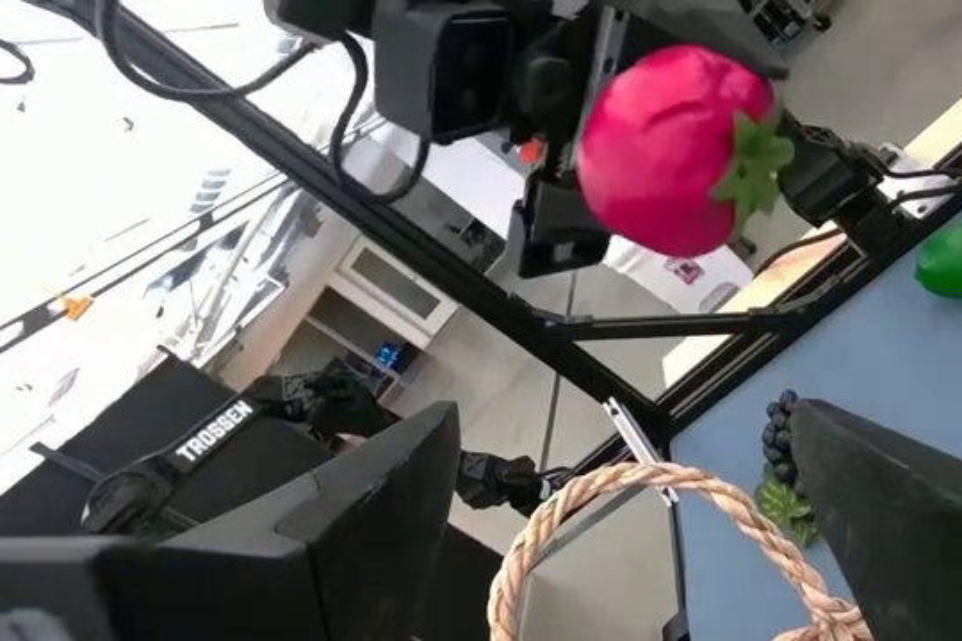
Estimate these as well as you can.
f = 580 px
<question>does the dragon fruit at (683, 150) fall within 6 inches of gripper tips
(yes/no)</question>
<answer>Yes</answer>
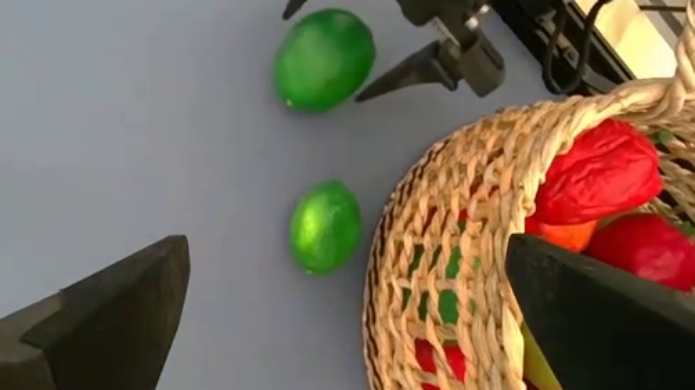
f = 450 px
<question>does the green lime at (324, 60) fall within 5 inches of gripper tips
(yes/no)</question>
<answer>No</answer>
